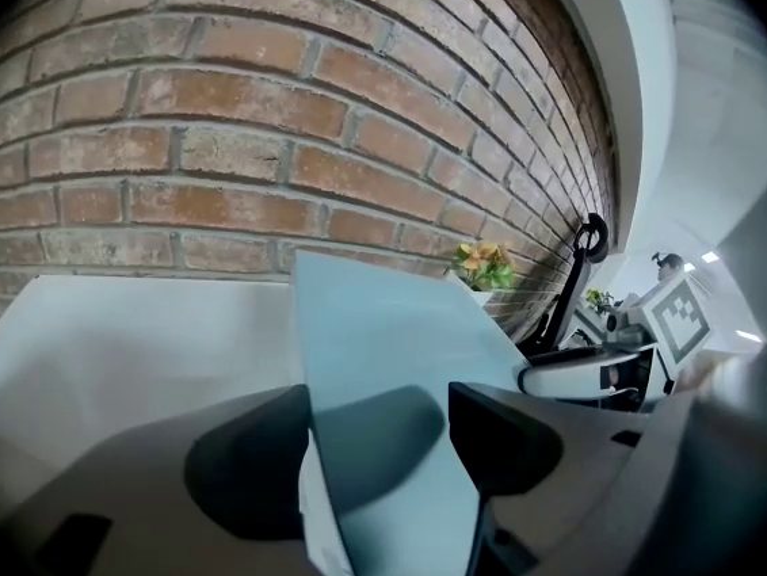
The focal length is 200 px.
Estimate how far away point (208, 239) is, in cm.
20.0
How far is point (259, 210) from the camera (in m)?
0.211
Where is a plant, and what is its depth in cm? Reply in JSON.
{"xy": [483, 264], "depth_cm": 30.6}
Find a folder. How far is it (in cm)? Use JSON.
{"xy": [388, 344], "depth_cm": 10.8}
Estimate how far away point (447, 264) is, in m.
0.412
